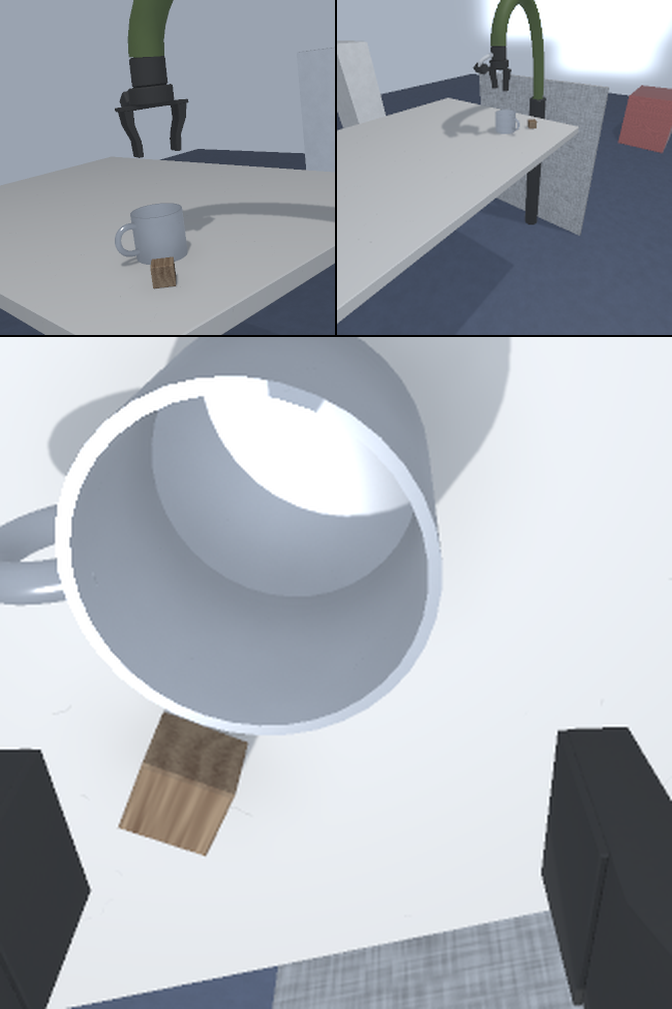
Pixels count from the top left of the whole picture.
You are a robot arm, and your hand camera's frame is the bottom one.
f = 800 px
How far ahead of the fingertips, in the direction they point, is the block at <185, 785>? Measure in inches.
5.2 in.

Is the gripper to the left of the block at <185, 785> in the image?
No.

